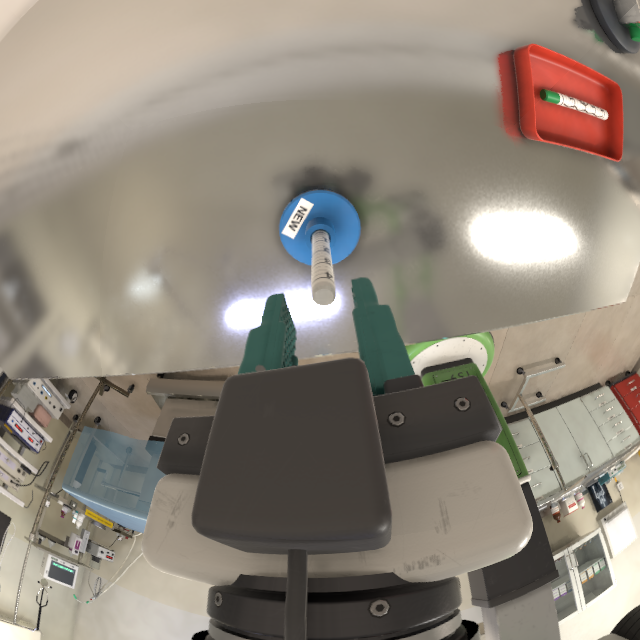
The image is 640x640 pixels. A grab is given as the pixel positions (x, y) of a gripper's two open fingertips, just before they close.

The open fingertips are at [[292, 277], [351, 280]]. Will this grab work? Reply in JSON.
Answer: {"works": true}

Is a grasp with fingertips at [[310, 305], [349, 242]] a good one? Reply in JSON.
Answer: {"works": true}

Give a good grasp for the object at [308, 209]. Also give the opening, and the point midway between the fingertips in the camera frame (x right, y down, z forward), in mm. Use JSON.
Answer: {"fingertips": [[295, 272], [349, 269]], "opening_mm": 36, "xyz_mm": [2, -33, 185]}

